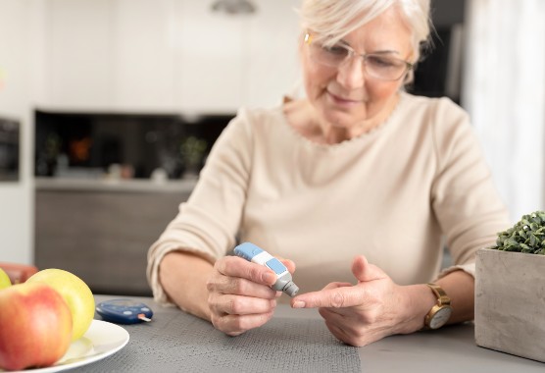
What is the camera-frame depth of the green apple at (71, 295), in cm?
74.0
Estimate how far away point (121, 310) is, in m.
0.959
